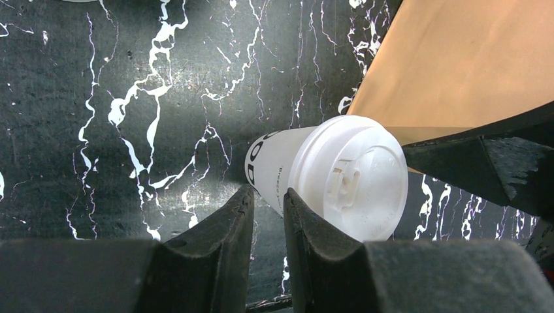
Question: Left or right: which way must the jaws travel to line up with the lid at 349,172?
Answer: right

